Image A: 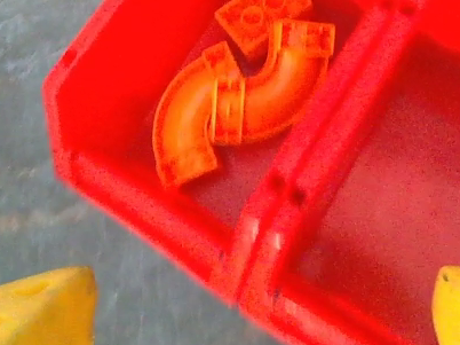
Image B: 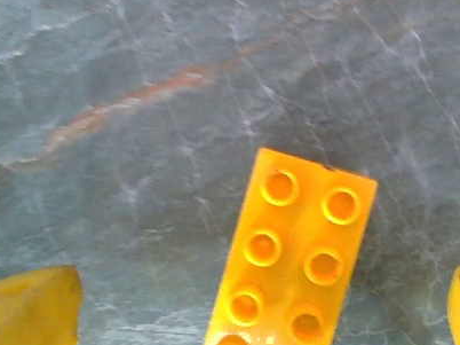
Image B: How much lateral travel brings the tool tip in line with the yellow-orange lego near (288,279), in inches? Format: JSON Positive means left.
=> {"left_in": -0.2}
